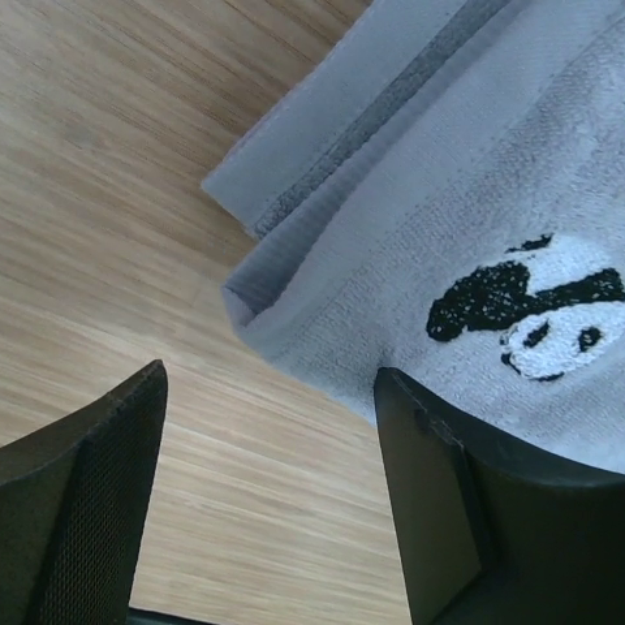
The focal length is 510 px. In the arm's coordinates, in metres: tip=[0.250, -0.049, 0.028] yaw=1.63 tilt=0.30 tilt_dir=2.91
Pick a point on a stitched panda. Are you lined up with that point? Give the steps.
Stitched panda: at (526, 306)
Spot straight below the gripper: (269, 337)
Gap right in the image ≈ 0.073 m
Gap up in the image ≈ 0.020 m
Image right, in the arm's axes = (cos(yaw), sin(yaw)) = (cos(1.63), sin(1.63)) = (-0.059, 0.998)
Image up, in the arm's axes = (-sin(yaw), cos(yaw)) = (-0.998, -0.059)
Move = gap right × image right + gap up × image up = 0.073 × (-0.059, 0.998) + 0.020 × (-0.998, -0.059) = (-0.024, 0.072) m
Goal = tip + move = (0.250, -0.049) + (-0.024, 0.072) = (0.226, 0.023) m
Distance to move = √((-0.024)² + 0.072²) = 0.076 m
Lined up (within 0.02 m)? 0.076 ≥ 0.02, so no
